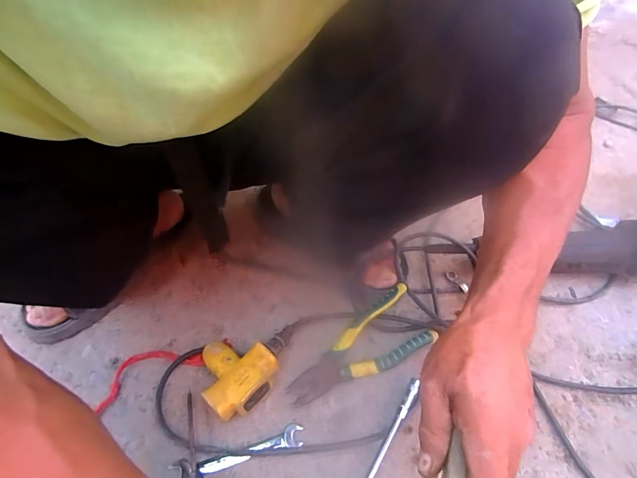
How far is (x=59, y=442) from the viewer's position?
9.03 inches

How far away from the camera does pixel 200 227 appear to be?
583mm

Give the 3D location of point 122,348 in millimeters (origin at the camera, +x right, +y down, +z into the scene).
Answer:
(-252, 141, 475)

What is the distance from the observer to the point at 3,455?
8.14 inches

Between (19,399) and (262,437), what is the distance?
247 millimetres

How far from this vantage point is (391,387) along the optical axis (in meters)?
0.441

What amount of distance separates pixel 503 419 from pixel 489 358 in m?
0.040

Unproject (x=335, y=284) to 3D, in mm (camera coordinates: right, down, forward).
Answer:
(23, 63, 513)

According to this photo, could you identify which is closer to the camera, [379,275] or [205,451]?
[205,451]

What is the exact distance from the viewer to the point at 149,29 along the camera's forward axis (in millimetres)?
185

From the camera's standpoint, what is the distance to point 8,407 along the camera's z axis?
0.704 feet

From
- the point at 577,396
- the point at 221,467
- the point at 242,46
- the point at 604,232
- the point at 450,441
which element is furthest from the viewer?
the point at 604,232

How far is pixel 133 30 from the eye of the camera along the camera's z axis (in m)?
0.184

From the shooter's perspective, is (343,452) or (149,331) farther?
(149,331)

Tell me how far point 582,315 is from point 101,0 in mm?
601

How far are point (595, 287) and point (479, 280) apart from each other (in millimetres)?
332

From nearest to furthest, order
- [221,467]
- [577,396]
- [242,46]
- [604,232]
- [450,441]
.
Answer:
[242,46], [450,441], [221,467], [577,396], [604,232]

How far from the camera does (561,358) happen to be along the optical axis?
45.8 cm

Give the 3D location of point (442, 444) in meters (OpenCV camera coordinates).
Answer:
(0.089, 0.148, 0.265)

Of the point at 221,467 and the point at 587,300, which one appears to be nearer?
the point at 221,467

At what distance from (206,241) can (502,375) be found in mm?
449

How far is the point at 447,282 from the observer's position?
1.759 feet

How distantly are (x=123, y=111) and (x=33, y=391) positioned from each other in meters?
0.186
